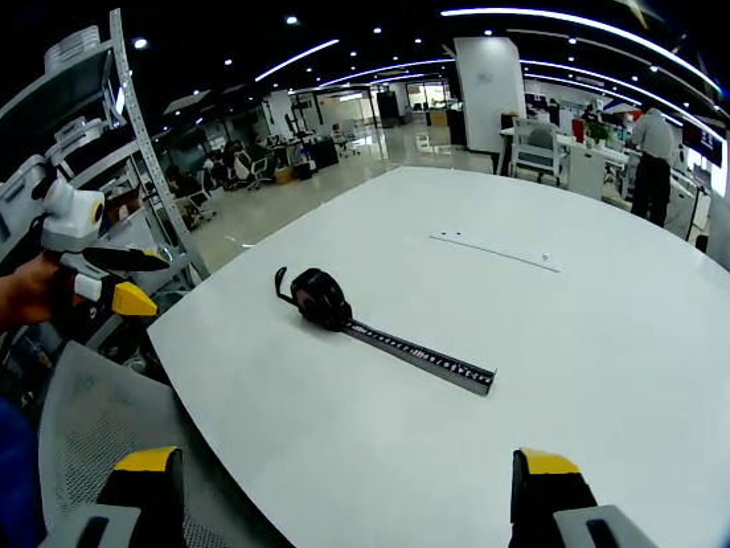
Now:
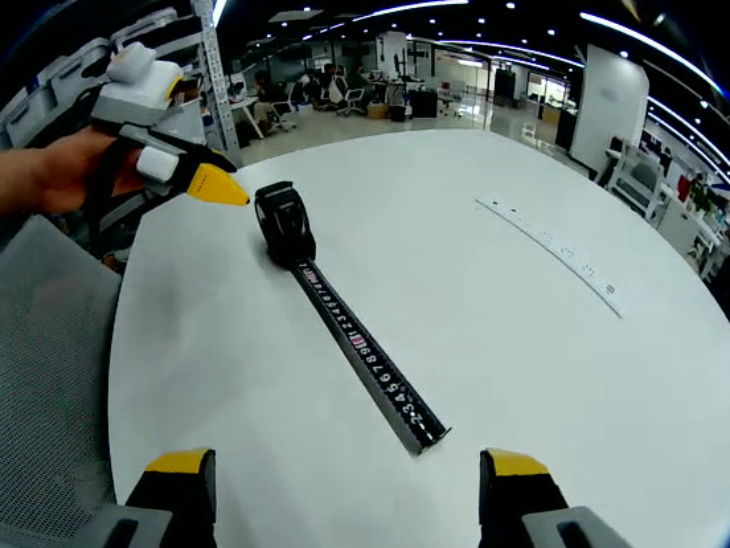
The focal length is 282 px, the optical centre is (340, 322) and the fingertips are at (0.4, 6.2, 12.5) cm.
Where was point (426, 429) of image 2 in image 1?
[485, 376]
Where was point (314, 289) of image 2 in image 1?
[368, 336]
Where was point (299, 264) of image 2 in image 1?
[345, 324]
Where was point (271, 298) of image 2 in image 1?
[340, 354]
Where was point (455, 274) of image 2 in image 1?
[447, 295]
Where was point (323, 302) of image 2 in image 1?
[381, 342]
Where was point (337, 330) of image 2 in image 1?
[402, 353]
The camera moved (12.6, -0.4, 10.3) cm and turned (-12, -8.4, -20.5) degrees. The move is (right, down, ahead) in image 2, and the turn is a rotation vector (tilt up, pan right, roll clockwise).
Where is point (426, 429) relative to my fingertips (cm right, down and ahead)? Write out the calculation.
Same point in image 1: (485, 376)
Lens distortion: too large to triangulate
Estimated depth ≈ 17.3 cm
Right of the camera ≈ 5.7 cm
Down from the camera ≈ 7.2 cm
From the fingertips = (right, down, depth) - fingertips = (5.7, 7.2, 17.3) - (0.4, 6.2, 12.5) = (5.3, 1.0, 4.8) cm
Between the fingers? no
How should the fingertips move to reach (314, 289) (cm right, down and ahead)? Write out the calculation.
Same point in image 1: (368, 336)
Lens distortion: small
Corrected for the turn = (368, 336) rotated by (12, 8.4, 20.5) degrees = (414, 294)
Shift in x = 414 - 314 = 100 px
Pixels from centre = 414 - 340 = 74 px
Depth = (focal length * move right - pixels from centre * move ahead) / shift = (282 * 12.6 - 74 * 10.3) / 100 = (3553.2 - 762.2) / 100 = 2791 / 100 = 27.9 cm
Right of the camera = (x - centre x) * depth / focal length = (314 - 340) * 27.9 / 282 = -2.6 cm
Down from the camera = (y - centre y) * depth / focal length = (289 - 322) * 27.9 / 282 = -3.3 cm
From the fingertips = (right, down, depth) - fingertips = (-2.6, -3.3, 27.9) - (0.4, 6.2, 12.5) = (-3.0, -9.5, 15.4) cm
Between the fingers? no
